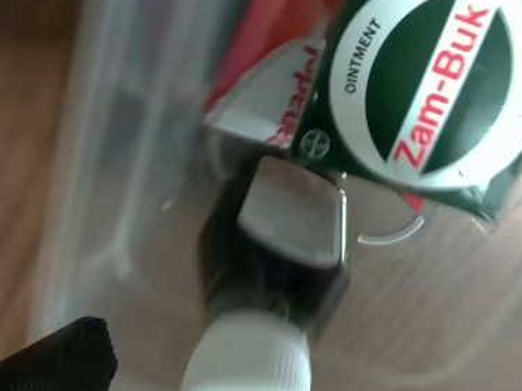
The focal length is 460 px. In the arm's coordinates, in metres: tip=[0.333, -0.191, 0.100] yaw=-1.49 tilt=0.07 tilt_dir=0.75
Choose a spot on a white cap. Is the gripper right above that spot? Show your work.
White cap: pixel (246, 362)
Where the gripper would land: (318, 238)
Gap right in the image ≈ -0.015 m
Gap up in the image ≈ -0.009 m
Image right, in the arm's axes = (cos(yaw), sin(yaw)) = (cos(-1.49), sin(-1.49)) = (0.081, -0.997)
Image up, in the arm's axes = (-sin(yaw), cos(yaw)) = (0.997, 0.081)
Move = gap right × image right + gap up × image up = -0.015 × (0.081, -0.997) + (-0.009) × (0.997, 0.081) = (-0.010, 0.014) m
New position = tip + move = (0.333, -0.191) + (-0.010, 0.014) = (0.323, -0.177) m
Distance to move = √((-0.010)² + 0.014²) = 0.017 m
Lined up (within 0.02 m)? 0.017 < 0.02, so yes
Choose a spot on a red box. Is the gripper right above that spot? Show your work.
Red box: pixel (271, 84)
Where the gripper would land: (318, 238)
Gap right in the image ≈ -0.017 m
Gap up in the image ≈ 0.038 m
Image right, in the arm's axes = (cos(yaw), sin(yaw)) = (cos(-1.49), sin(-1.49)) = (0.081, -0.997)
Image up, in the arm's axes = (-sin(yaw), cos(yaw)) = (0.997, 0.081)
Move = gap right × image right + gap up × image up = -0.017 × (0.081, -0.997) + 0.038 × (0.997, 0.081) = (0.037, 0.020) m
New position = tip + move = (0.333, -0.191) + (0.037, 0.020) = (0.370, -0.171) m
Distance to move = √(0.037² + 0.020²) = 0.042 m
Lined up (within 0.02 m)? 0.042 ≥ 0.02, so no
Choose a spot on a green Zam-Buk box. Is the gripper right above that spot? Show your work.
Green Zam-Buk box: pixel (446, 79)
Where the gripper would land: (318, 238)
Gap right in the image ≈ 0.031 m
Gap up in the image ≈ 0.047 m
Image right, in the arm's axes = (cos(yaw), sin(yaw)) = (cos(-1.49), sin(-1.49)) = (0.081, -0.997)
Image up, in the arm's axes = (-sin(yaw), cos(yaw)) = (0.997, 0.081)
Move = gap right × image right + gap up × image up = 0.031 × (0.081, -0.997) + 0.047 × (0.997, 0.081) = (0.049, -0.027) m
New position = tip + move = (0.333, -0.191) + (0.049, -0.027) = (0.382, -0.218) m
Distance to move = √(0.049² + (-0.027)²) = 0.056 m
Lined up (within 0.02 m)? 0.056 ≥ 0.02, so no
